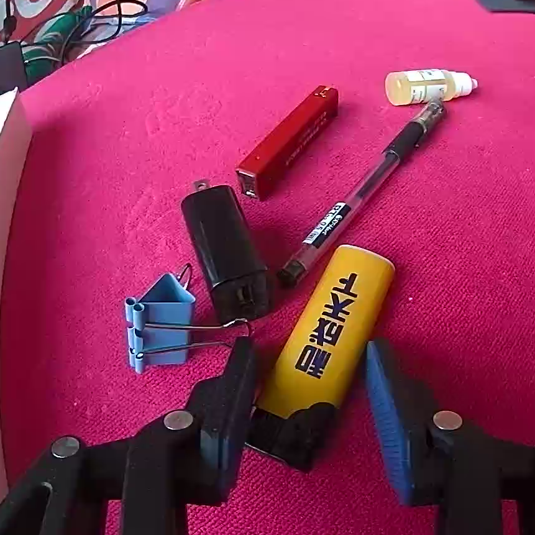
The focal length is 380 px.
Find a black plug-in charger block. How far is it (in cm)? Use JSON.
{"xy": [228, 253], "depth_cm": 11.8}
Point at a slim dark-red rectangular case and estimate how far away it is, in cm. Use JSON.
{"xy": [290, 141], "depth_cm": 17.1}
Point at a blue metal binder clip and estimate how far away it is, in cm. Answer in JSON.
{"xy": [160, 328], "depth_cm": 11.0}
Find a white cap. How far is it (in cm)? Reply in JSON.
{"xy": [461, 84], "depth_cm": 20.5}
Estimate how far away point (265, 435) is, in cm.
10.1
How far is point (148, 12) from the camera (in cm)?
37.4
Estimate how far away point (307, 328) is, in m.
0.118
